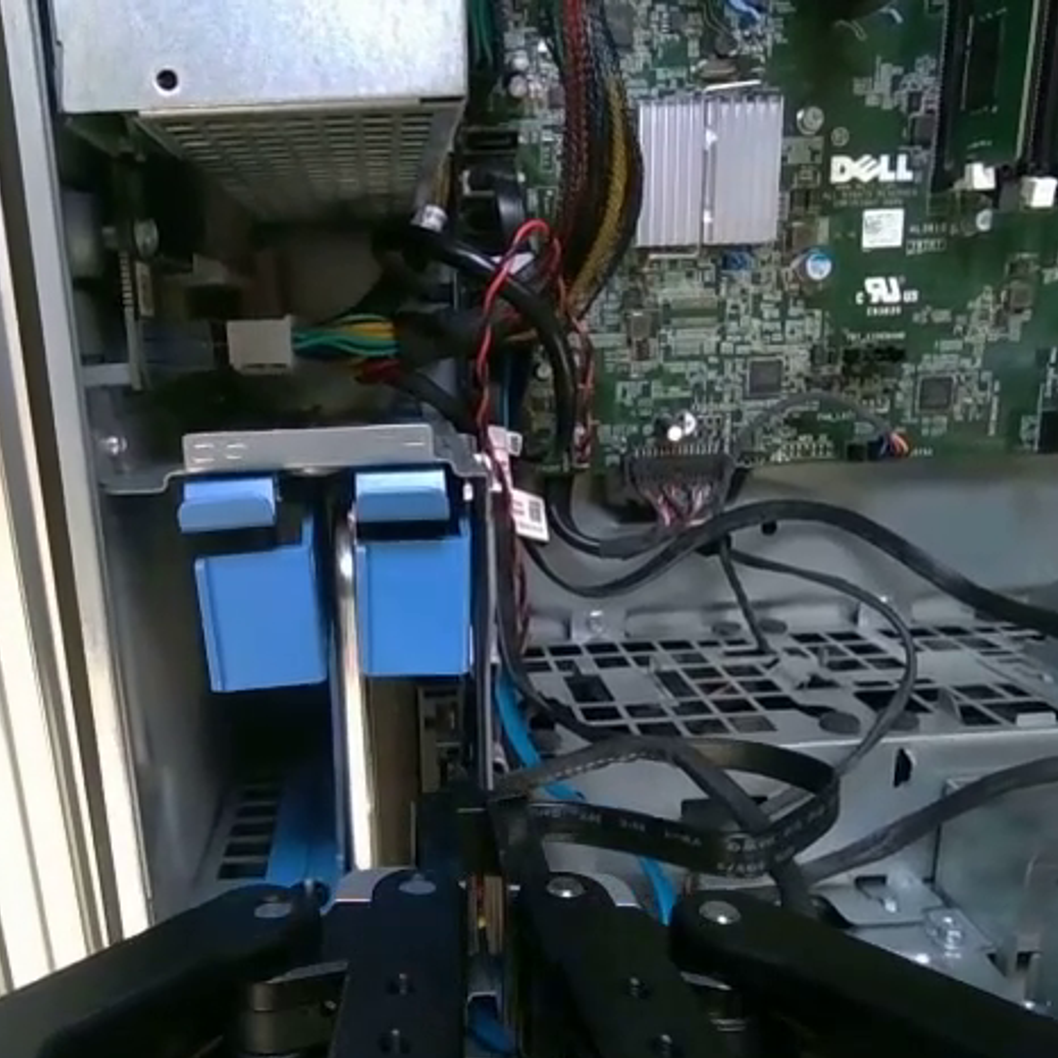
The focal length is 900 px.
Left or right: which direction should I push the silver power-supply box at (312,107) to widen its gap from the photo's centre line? left
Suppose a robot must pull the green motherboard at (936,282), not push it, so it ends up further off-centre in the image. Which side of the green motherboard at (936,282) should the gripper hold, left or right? right
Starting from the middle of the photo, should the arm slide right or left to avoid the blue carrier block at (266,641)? right
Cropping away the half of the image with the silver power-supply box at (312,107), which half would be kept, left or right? right
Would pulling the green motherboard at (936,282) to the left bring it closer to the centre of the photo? yes
